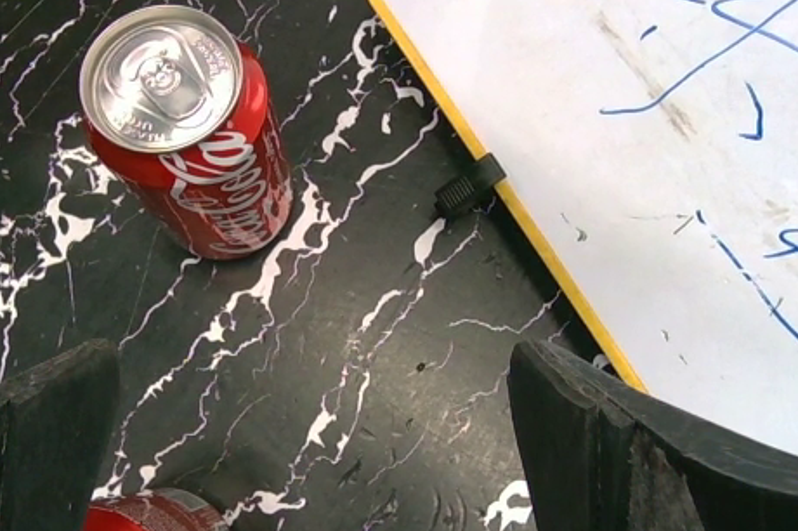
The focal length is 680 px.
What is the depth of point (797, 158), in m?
0.248
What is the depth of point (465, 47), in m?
0.307
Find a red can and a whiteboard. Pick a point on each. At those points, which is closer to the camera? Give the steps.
Red can: pixel (174, 94), depth ≈ 22.0 cm
Whiteboard: pixel (665, 33), depth ≈ 26.6 cm
Compare the depths: 22.0 < 26.6
Answer: red can
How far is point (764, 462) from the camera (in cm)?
8.0
